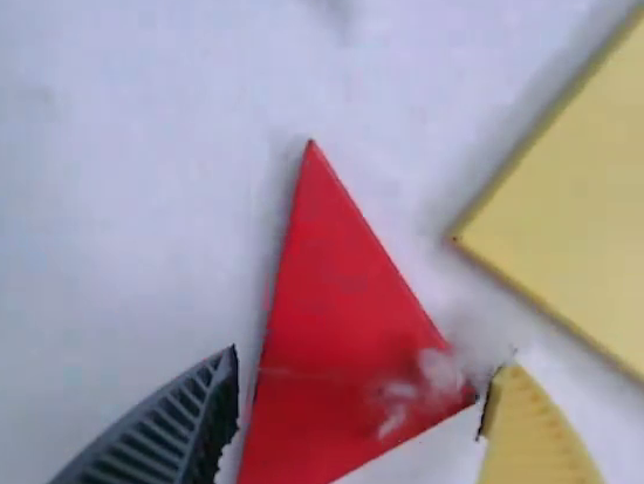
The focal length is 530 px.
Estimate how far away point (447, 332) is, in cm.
11.9
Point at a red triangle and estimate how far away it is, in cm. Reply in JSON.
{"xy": [346, 366], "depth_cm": 11.8}
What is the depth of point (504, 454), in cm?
9.4
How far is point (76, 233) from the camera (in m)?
0.126
